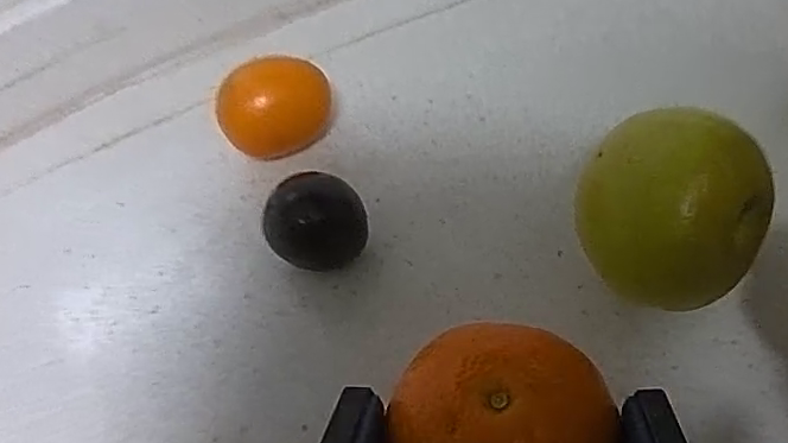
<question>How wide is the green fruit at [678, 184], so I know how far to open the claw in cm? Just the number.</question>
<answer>4.5</answer>
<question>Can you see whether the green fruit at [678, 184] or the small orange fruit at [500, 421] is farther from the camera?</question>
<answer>green fruit</answer>
